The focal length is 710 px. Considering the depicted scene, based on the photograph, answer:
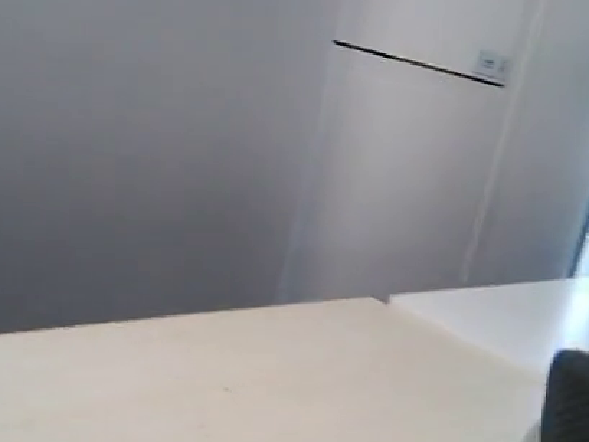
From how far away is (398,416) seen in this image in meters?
0.75

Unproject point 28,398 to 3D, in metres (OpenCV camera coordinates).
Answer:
(-0.238, 0.158, 0.623)

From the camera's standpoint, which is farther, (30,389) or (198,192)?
(198,192)

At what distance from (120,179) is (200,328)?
0.32 metres

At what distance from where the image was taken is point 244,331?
2.886 feet

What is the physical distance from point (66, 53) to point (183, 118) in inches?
8.64

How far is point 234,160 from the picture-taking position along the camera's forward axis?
120.4 cm

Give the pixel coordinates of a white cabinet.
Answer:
[441, 118]

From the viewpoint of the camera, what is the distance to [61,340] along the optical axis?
2.439 feet

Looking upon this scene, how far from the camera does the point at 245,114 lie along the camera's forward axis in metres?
1.19

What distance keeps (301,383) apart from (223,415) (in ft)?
0.43

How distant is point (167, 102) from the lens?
1074 millimetres

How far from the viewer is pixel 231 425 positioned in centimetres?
65.5

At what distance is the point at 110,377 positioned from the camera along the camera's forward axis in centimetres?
68.8

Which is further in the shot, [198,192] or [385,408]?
[198,192]

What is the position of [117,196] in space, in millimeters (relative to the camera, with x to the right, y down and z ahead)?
(-271, -37, 1068)

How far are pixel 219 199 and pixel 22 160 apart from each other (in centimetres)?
36.1
